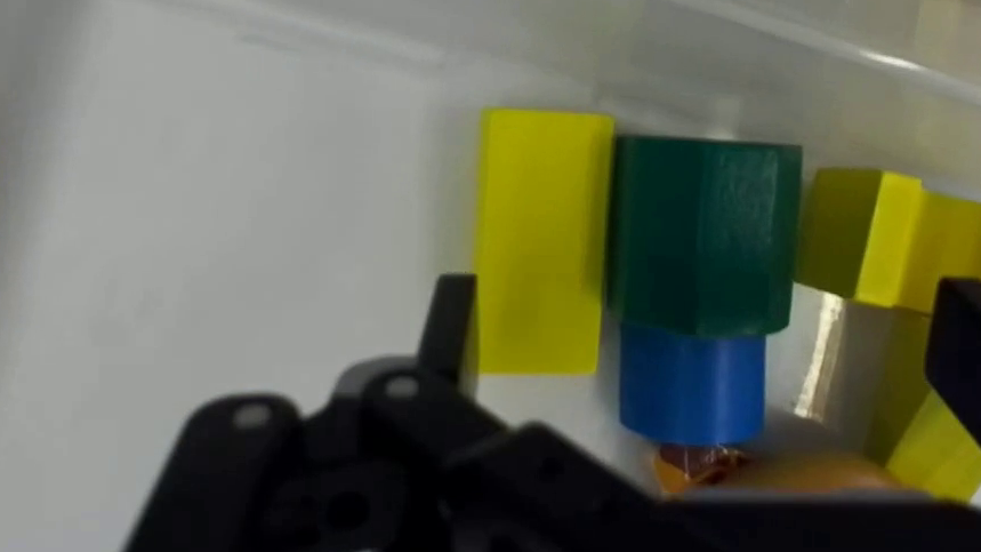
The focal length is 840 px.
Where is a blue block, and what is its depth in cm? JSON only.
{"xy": [693, 384], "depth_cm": 19.2}
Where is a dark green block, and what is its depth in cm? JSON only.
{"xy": [710, 237], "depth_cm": 17.5}
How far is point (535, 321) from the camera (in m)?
0.19
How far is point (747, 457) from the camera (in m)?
0.21
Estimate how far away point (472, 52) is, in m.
0.20
